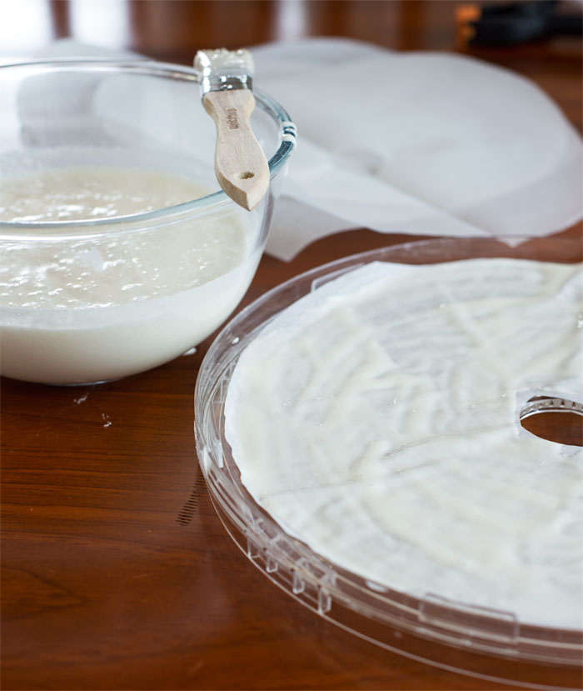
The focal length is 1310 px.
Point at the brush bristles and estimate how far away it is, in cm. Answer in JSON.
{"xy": [224, 62], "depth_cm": 97.5}
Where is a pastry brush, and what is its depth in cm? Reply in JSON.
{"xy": [232, 123], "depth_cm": 88.5}
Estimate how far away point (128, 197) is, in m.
1.00
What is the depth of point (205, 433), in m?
0.84
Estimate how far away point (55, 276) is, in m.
0.88
